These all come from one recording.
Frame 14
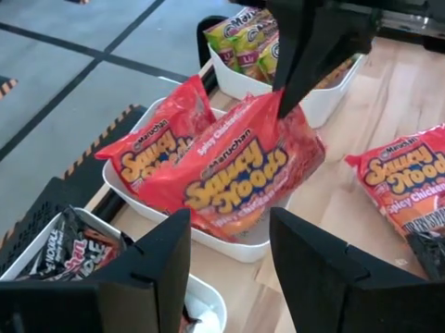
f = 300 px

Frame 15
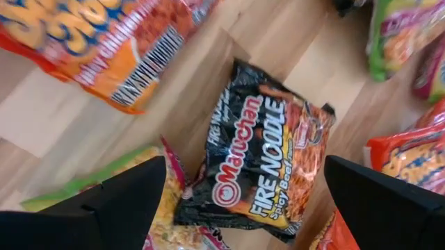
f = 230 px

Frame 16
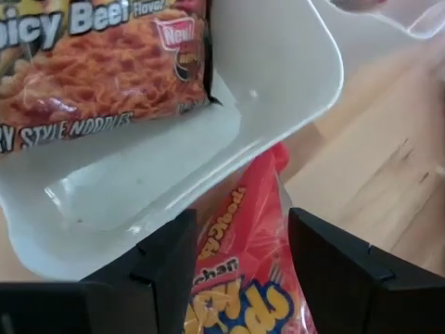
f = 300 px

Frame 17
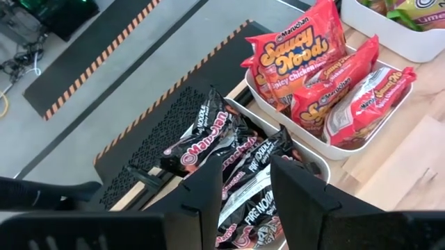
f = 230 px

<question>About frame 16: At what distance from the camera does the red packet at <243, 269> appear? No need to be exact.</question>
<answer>134 mm</answer>
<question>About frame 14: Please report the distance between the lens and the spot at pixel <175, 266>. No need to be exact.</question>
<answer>75 mm</answer>
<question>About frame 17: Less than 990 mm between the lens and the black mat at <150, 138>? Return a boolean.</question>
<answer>True</answer>
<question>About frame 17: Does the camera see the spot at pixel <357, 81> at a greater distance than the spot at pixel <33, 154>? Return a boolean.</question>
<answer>False</answer>
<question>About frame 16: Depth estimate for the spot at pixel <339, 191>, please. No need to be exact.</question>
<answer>224 mm</answer>
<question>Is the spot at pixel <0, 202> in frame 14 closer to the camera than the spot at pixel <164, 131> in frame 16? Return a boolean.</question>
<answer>False</answer>
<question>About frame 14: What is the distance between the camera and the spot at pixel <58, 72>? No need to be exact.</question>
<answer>1909 mm</answer>
